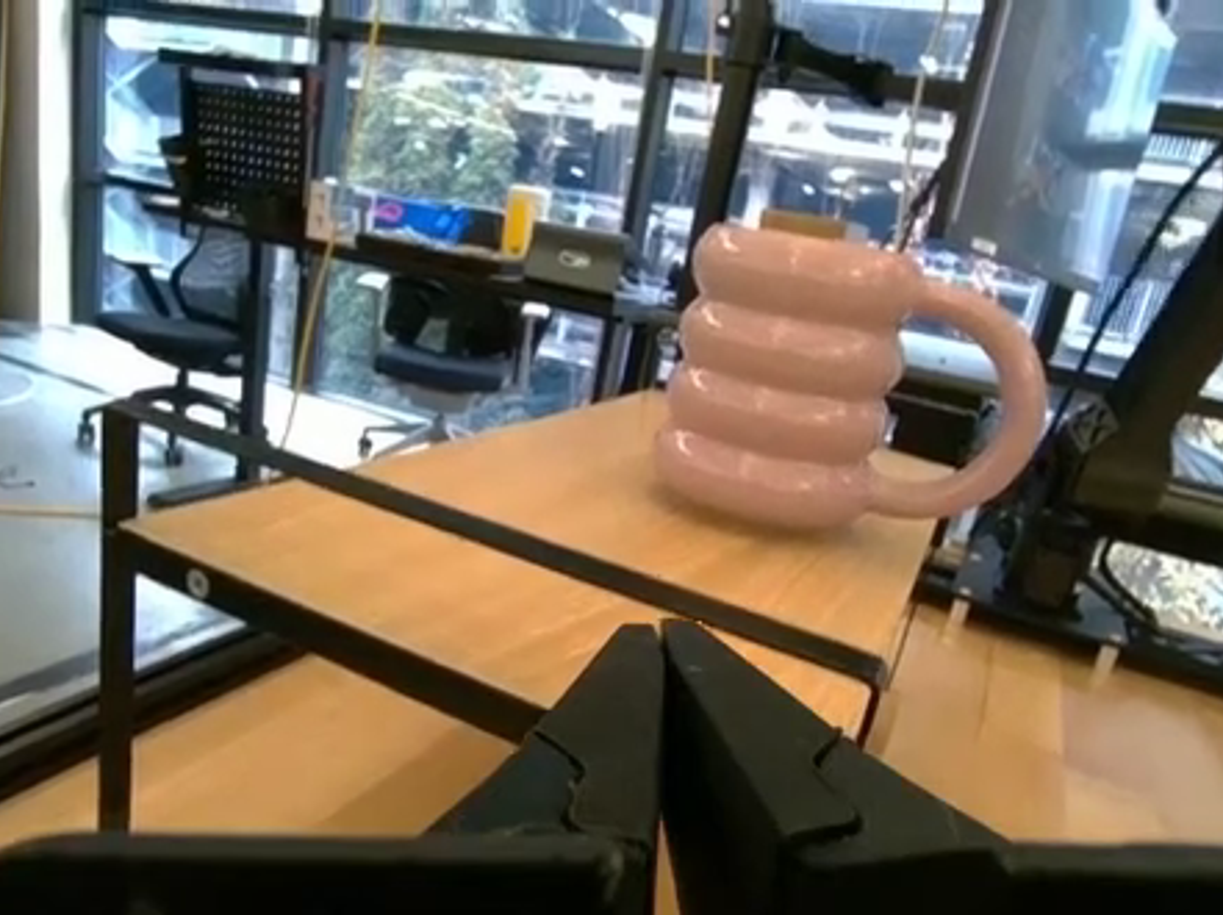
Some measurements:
the purple mug @ x=819, y=381 width (real) (inches) = 5.0
Distance (the shelf @ x=597, y=514, the purple mug @ x=819, y=381) (inches) = 3.5
measured depth of the shelf @ x=597, y=514 (inches) = 12.5
